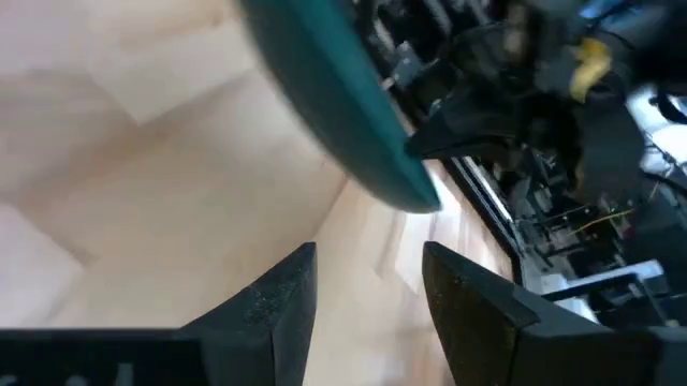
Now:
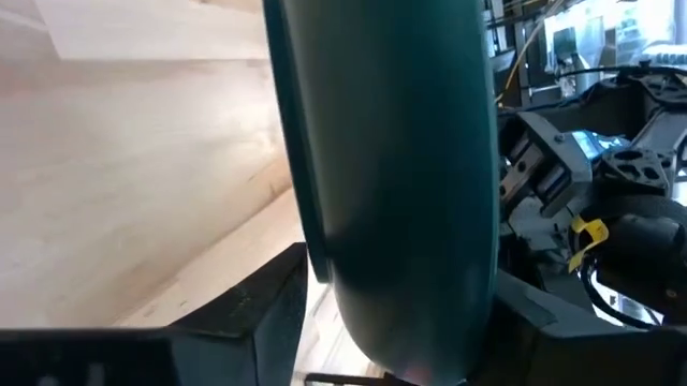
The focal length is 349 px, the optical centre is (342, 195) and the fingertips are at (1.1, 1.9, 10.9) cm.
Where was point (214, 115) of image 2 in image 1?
[256, 129]
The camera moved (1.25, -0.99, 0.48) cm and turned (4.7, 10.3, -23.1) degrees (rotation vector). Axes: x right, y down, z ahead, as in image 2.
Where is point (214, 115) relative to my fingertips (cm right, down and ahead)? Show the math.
In image 1: (256, 129)
Lens distortion: too large to triangulate
Depth: about 28.1 cm
Right of the camera = (x - centre x) * depth / focal length = (214 - 342) * 28.1 / 349 = -10.3 cm
Down from the camera = (y - centre y) * depth / focal length = (115 - 195) * 28.1 / 349 = -6.4 cm
Offset = (right, down, depth) - fingertips = (-10.3, -6.4, 28.1) - (1.1, 1.9, 10.9) = (-11.4, -8.3, 17.2) cm
Is that point where the fingertips would close? no
